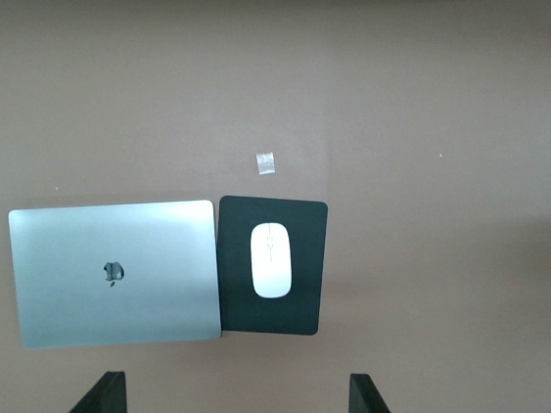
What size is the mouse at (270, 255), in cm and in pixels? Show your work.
Physical size ≈ 11.2 cm
Opposite edges: (268, 222), (273, 297)
Size in pixels = √((273 - 268)² + (297 - 222)²) = 75 px
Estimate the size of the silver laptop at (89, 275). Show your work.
Physical size ≈ 29.9 cm
Opposite edges: (15, 279), (216, 269)
Size in pixels = √((216 - 15)² + (279 - 269)²) = 201 px
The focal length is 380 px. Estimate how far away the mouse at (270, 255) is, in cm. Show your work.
Distance = focal length × physical size / size in pixels = 380 × 11.2 / 75 = 56.7 cm
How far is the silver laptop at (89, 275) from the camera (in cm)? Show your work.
Distance = focal length × physical size / size in pixels = 380 × 29.9 / 201 = 56.5 cm
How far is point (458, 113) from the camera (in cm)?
56.1
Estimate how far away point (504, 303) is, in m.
0.590
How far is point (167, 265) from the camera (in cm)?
56.1
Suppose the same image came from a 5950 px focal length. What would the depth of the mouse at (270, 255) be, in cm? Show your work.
Distance = focal length × physical size / size in pixels = 5950 × 11.2 / 75 = 888.5 cm
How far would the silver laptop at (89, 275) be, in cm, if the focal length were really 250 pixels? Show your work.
Distance = focal length × physical size / size in pixels = 250 × 29.9 / 201 = 37.2 cm
